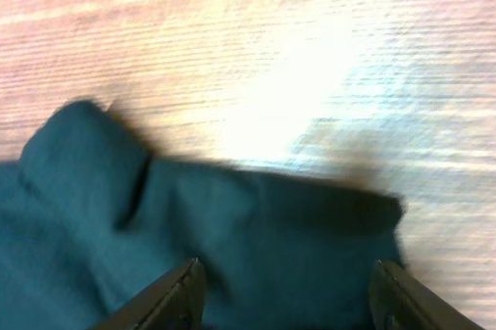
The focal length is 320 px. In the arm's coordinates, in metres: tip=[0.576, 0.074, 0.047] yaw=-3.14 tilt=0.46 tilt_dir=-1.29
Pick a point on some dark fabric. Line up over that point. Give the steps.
Dark fabric: pixel (98, 212)
Where the gripper would land: (300, 239)
Gap right in the picture ≈ -0.092 m
Gap up in the picture ≈ 0.010 m
Picture right, in the arm's axes = (cos(yaw), sin(yaw)) = (cos(-3.14), sin(-3.14)) = (-1.000, -0.002)
Picture up, in the arm's axes = (-sin(yaw), cos(yaw)) = (0.002, -1.000)
Move = gap right × picture right + gap up × picture up = -0.092 × (-1.000, -0.002) + 0.010 × (0.002, -1.000) = (0.092, -0.010) m
New position = tip + move = (0.576, 0.074) + (0.092, -0.010) = (0.668, 0.064) m
Distance to move = √(0.092² + (-0.010)²) = 0.093 m
Lined up to begin with (within 0.02 m)? 0.093 ≥ 0.02, so no
